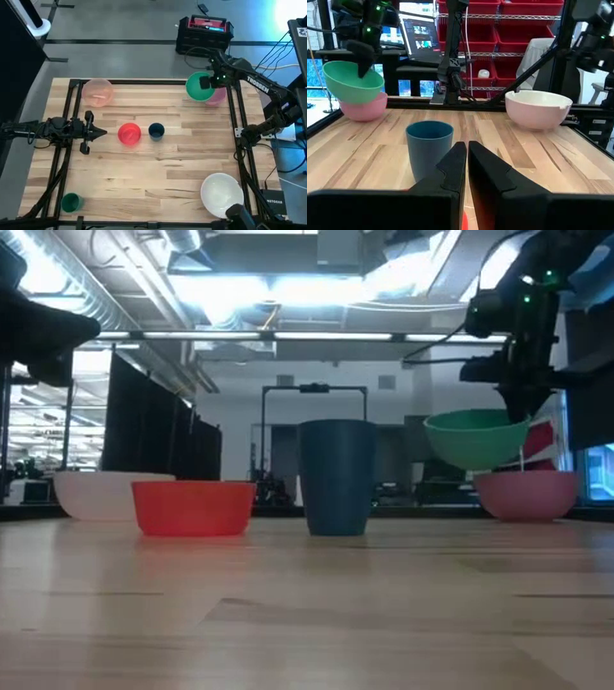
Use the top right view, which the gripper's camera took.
[INFO] the dark blue bowl @ (429,148) z distance from camera: 30 centimeters
[INFO] the pink bowl @ (364,106) distance to camera: 56 centimeters
[INFO] the spot at pixel (353,85) z distance from camera: 61 centimeters
[INFO] distance from the dark blue bowl @ (429,148) to the spot at pixel (510,37): 210 centimeters
[INFO] farthest of the spot at pixel (510,37) and the spot at pixel (325,11): the spot at pixel (510,37)
[INFO] greater camera distance (the spot at pixel (381,150), the spot at pixel (312,85)): the spot at pixel (312,85)
[INFO] est. distance the spot at pixel (592,150) to the spot at pixel (353,85): 67 centimeters
